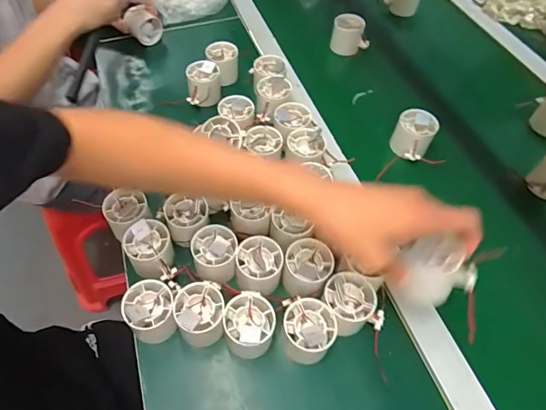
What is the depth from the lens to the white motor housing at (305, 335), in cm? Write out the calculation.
Opposite edges: (307, 297), (307, 365)
Actual size parallel to the image plane ≈ 7.3 cm
Size in pixels = 365 − 297 = 68 px
Focal length ≈ 400 px
Distance = focal length × actual size / size in pixels = 400 × 7.3 / 68 = 42.9 cm
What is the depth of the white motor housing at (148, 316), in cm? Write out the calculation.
Opposite edges: (149, 279), (149, 344)
Actual size parallel to the image plane ≈ 7.3 cm
Size in pixels = 344 − 279 = 65 px
Distance = focal length × actual size / size in pixels = 400 × 7.3 / 65 = 44.9 cm
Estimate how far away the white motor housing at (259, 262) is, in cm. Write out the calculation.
Opposite edges: (263, 235), (263, 295)
Actual size parallel to the image plane ≈ 7.1 cm
Size in pixels = 295 − 235 = 60 px
Distance = focal length × actual size / size in pixels = 400 × 7.1 / 60 = 47.3 cm
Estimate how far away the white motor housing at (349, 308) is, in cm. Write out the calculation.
Opposite edges: (348, 271), (348, 336)
Actual size parallel to the image plane ≈ 7.2 cm
Size in pixels = 336 − 271 = 65 px
Distance = focal length × actual size / size in pixels = 400 × 7.2 / 65 = 44.3 cm
